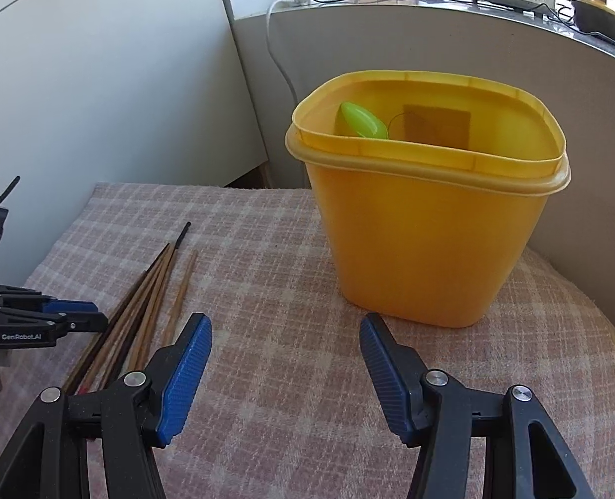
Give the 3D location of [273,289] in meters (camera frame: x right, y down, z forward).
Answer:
(-0.027, 0.033, 0.246)

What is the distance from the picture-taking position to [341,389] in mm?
182

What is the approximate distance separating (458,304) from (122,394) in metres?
0.17

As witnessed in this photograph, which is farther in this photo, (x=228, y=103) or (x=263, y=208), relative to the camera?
(x=228, y=103)

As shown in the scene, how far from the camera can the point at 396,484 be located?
0.13 meters

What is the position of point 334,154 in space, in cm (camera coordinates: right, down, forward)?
(1.1, -3.9, 12.1)

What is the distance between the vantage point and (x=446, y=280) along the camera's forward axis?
0.501 feet

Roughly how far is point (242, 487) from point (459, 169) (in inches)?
7.95

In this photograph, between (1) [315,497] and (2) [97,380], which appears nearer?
(1) [315,497]

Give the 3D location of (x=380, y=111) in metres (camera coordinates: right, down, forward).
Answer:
(0.052, -0.095, 0.193)

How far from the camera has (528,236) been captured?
121 millimetres

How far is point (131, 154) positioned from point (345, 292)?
0.43m

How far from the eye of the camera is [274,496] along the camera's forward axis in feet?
0.45

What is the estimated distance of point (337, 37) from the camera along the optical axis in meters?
0.31

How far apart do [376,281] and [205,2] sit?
1.698ft

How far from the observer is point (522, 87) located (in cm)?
19.3

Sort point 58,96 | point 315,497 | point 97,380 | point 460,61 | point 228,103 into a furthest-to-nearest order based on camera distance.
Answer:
point 228,103 → point 58,96 → point 460,61 → point 97,380 → point 315,497

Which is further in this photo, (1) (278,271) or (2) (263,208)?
(2) (263,208)

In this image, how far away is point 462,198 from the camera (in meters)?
0.11

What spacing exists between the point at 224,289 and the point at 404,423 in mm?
210

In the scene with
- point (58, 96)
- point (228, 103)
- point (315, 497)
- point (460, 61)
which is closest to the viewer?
point (315, 497)

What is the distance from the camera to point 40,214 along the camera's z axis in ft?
1.18

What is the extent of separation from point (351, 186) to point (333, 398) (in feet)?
0.43
